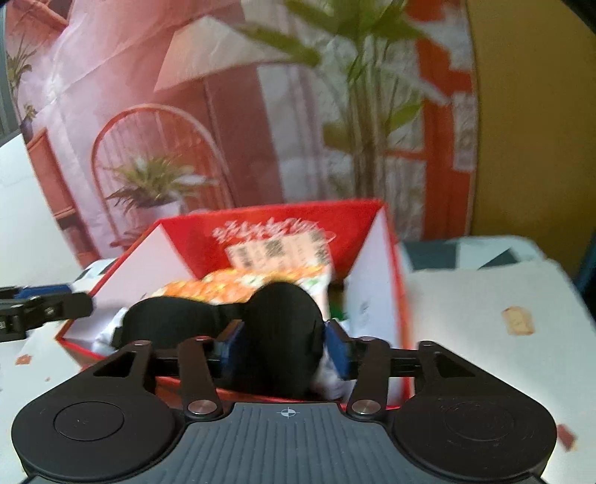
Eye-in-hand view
How much more distant than the surface at (422, 64) is the surface at (129, 83) (cm)? Leave out the unit. Answer: 10.2
Depth of the surface at (448, 184) from the viewer (cm)? Leave out the unit. Answer: 45.3
Distance of the surface at (140, 198) from the lens (cm)? Leave out the unit. Answer: 62.6
What distance separates the surface at (448, 184) from the surface at (300, 314) (cm)? Leave out the unit. Answer: 46.9
How far into the scene is the surface at (231, 101), counting from the camera (cm)? Leave out the unit. Answer: 45.2
Let me know the depth of the surface at (300, 314). [cm] Leave out the unit. Answer: 14.2
